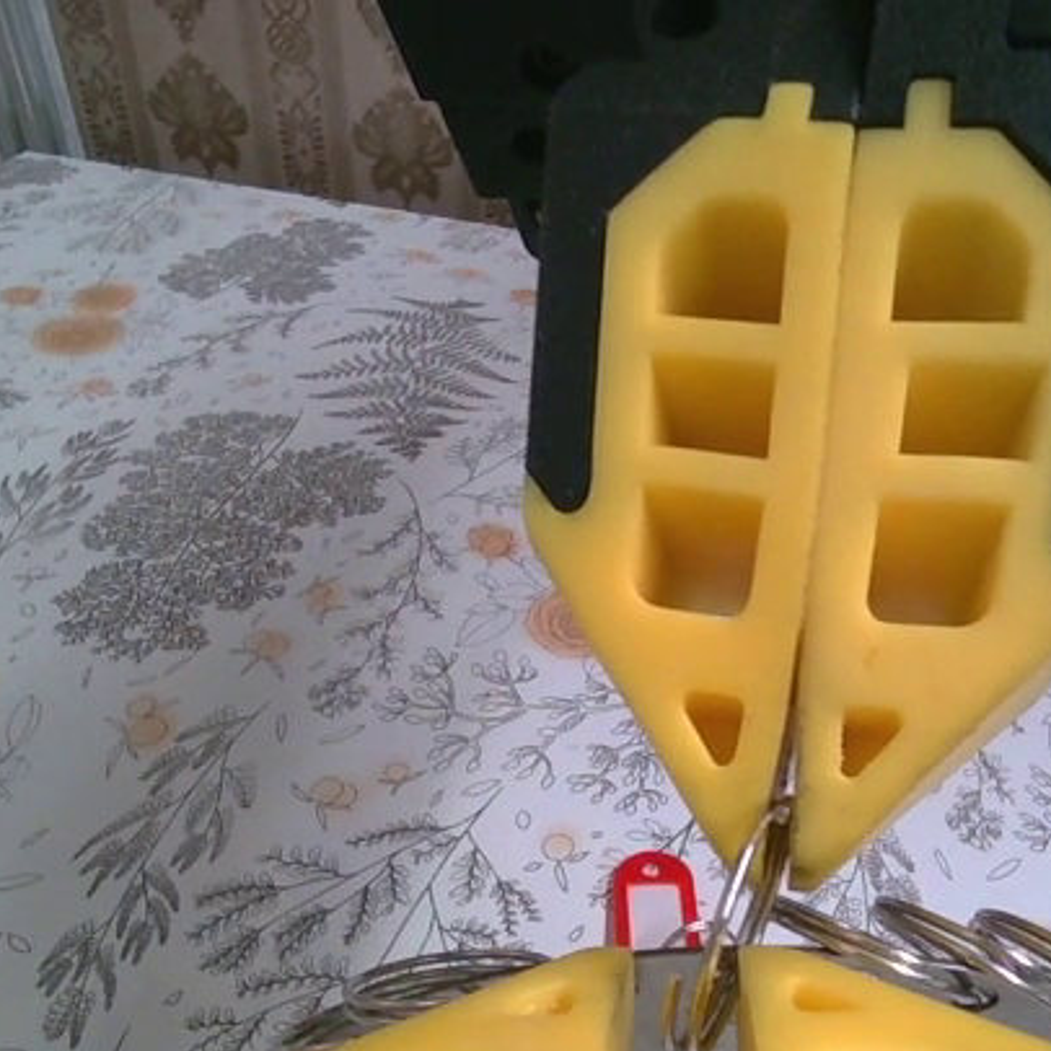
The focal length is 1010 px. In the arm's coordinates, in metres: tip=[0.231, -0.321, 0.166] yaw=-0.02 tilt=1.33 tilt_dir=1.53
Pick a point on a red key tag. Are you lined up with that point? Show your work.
Red key tag: pixel (651, 886)
Going straight down, the gripper lands at: (683, 991)
Gap right in the image ≈ 0.005 m, after correcting for the viewing angle (in raw pixels, the point is left of the landing spot)
Gap up in the image ≈ 0.117 m
Image right, in the arm's axes = (cos(yaw), sin(yaw)) = (cos(-0.02), sin(-0.02)) = (1.000, -0.020)
Image up, in the arm's axes = (-sin(yaw), cos(yaw)) = (0.020, 1.000)
Move = gap right * image right + gap up * image up = 0.005 * (1.000, -0.020) + 0.117 * (0.020, 1.000) = (0.007, 0.117) m
Goal = tip + move = (0.231, -0.321) + (0.007, 0.117) = (0.238, -0.204) m
Length of the move = sqrt(0.007^2 + 0.117^2) = 0.117 m
Lined up (within 0.02 m)? 0.117 >= 0.02, so no
